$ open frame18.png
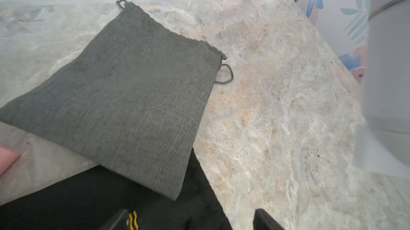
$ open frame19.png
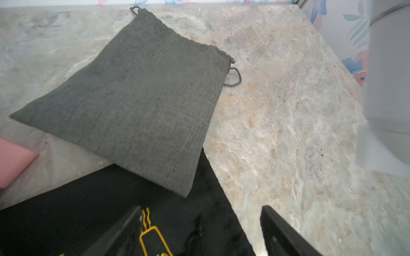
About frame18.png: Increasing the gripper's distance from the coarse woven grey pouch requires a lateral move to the right.
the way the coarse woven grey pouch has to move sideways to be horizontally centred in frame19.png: right.
